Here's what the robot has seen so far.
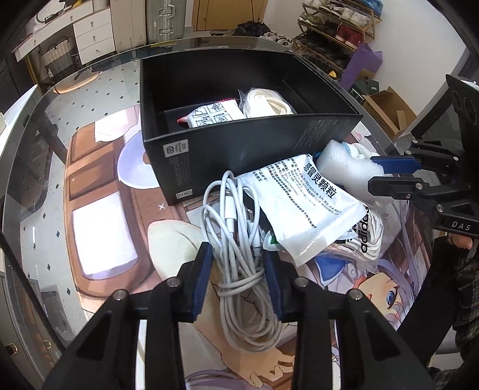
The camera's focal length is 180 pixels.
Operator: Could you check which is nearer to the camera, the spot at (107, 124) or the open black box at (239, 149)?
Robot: the open black box at (239, 149)
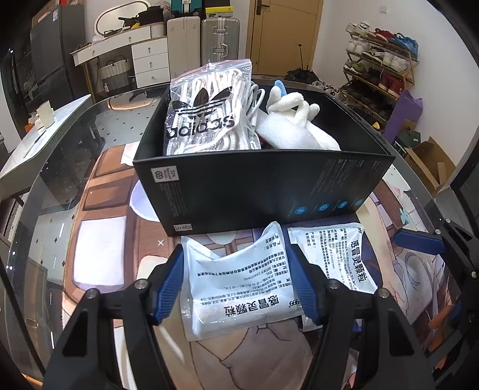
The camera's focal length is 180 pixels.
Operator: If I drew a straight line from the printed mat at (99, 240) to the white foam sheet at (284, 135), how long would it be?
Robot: ~17.5cm
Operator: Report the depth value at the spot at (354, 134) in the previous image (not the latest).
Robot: ~23.5cm
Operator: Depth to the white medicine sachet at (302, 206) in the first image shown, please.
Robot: ~11.6cm
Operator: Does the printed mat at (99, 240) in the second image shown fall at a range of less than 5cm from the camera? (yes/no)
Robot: no
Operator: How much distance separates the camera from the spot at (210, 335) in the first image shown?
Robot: ~10.3cm
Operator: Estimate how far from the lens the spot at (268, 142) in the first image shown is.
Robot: ~11.7cm
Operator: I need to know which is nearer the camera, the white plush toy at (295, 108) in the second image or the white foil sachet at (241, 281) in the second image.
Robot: the white foil sachet
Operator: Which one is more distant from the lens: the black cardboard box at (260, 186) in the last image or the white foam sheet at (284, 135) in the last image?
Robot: the white foam sheet
